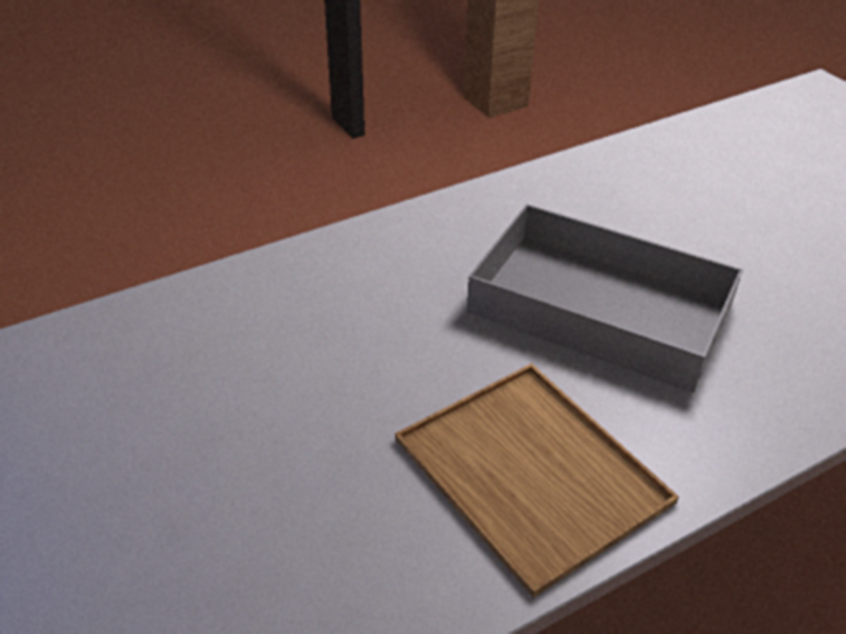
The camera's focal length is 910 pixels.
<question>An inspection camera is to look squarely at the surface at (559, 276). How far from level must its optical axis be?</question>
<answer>About 90°</answer>
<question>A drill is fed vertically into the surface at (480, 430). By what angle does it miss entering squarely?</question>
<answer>About 0°</answer>
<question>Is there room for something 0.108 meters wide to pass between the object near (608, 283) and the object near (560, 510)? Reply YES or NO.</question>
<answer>NO</answer>
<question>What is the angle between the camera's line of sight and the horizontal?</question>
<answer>About 42°</answer>
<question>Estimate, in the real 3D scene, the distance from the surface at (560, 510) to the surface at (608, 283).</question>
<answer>About 0.409 meters</answer>
